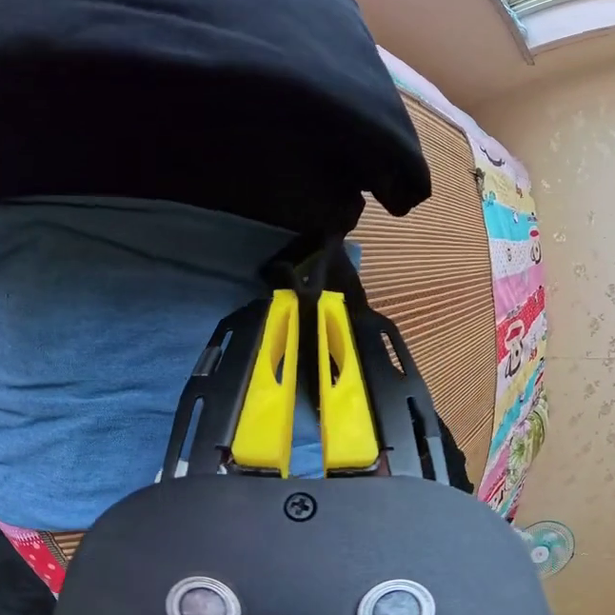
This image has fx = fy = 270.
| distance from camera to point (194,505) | 0.047m. |
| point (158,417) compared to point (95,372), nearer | Point (95,372). |
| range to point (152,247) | 0.179m. |
